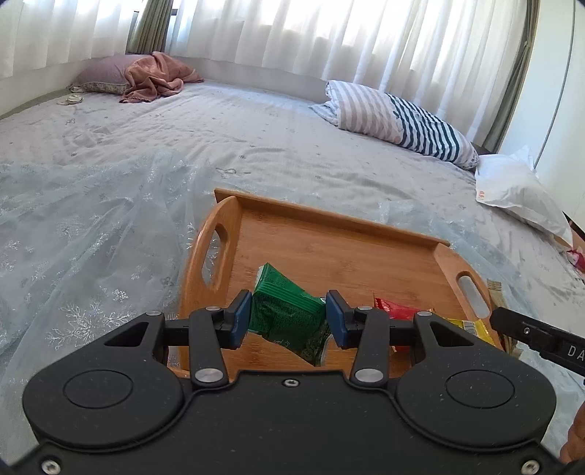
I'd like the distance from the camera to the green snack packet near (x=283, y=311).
0.144m
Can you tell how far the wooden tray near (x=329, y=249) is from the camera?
0.333m
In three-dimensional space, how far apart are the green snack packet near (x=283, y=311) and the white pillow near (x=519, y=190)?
1.091m
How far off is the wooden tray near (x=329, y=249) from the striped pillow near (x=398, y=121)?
1.041m
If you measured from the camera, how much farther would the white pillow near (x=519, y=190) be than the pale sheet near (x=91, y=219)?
0.510m
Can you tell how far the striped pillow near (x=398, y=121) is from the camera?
1.115m
